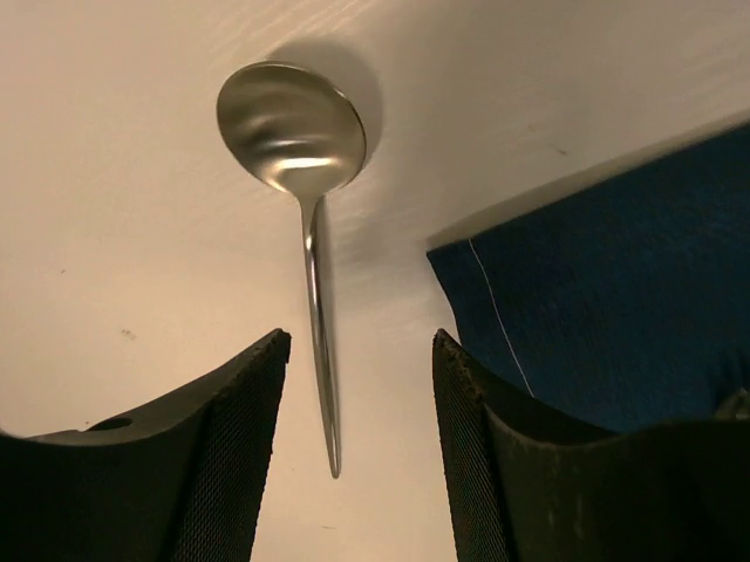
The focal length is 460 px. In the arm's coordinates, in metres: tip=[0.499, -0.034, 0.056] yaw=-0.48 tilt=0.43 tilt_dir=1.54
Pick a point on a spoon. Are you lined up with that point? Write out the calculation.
Spoon: at (290, 128)
Spot straight below the gripper: (380, 279)
Error right in the picture: about -0.028 m
Error up in the picture: about 0.060 m
Picture right, in the arm's axes = (cos(yaw), sin(yaw)) = (cos(-0.48), sin(-0.48)) = (0.887, -0.462)
Picture up, in the arm's axes = (-sin(yaw), cos(yaw)) = (0.462, 0.887)
Move = error right * picture right + error up * picture up = -0.028 * (0.887, -0.462) + 0.060 * (0.462, 0.887) = (0.003, 0.066) m
Goal = tip + move = (0.499, -0.034) + (0.003, 0.066) = (0.502, 0.032) m
Length of the move = sqrt(0.003^2 + 0.066^2) = 0.066 m
Lined up (within 0.02 m)? 0.066 >= 0.02, so no
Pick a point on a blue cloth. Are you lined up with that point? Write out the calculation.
Blue cloth: at (605, 301)
Spot straight below the gripper: (380, 279)
Error right in the picture: about 0.083 m
Error up in the picture: about 0.003 m
Picture right, in the arm's axes = (cos(yaw), sin(yaw)) = (cos(-0.48), sin(-0.48)) = (0.887, -0.462)
Picture up, in the arm's axes = (-sin(yaw), cos(yaw)) = (0.462, 0.887)
Move = error right * picture right + error up * picture up = 0.083 * (0.887, -0.462) + 0.003 * (0.462, 0.887) = (0.075, -0.036) m
Goal = tip + move = (0.499, -0.034) + (0.075, -0.036) = (0.574, -0.070) m
Length of the move = sqrt(0.075^2 + (-0.036)^2) = 0.083 m
Lined up (within 0.02 m)? 0.083 >= 0.02, so no
